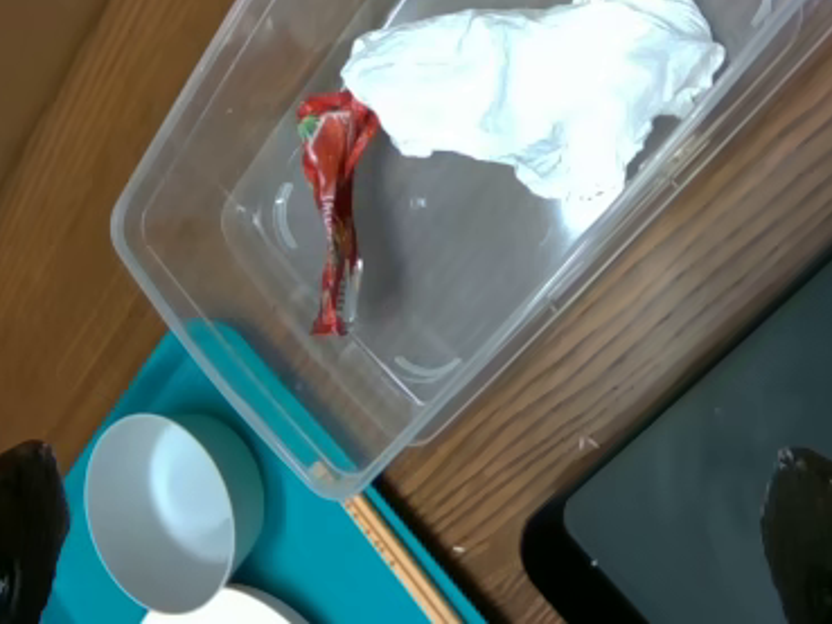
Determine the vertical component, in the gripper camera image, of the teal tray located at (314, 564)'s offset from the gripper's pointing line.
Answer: Around 30.7 centimeters down, I think.
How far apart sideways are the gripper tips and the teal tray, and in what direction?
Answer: For the teal tray: 6.0 centimeters to the left.
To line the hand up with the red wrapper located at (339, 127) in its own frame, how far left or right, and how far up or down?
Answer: Shift 4.1 centimeters to the left and 5.0 centimeters down.
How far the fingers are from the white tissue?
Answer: About 26.5 centimeters straight-line.
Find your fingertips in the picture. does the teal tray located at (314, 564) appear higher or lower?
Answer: In the picture, the teal tray located at (314, 564) appears lower than the fingertips.
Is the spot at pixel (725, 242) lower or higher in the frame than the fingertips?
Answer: In the frame, the spot at pixel (725, 242) appears higher than the fingertips.
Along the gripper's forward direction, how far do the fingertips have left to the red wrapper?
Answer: 30.8 centimeters.
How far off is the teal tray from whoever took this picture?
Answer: The depth is 44.4 centimeters.
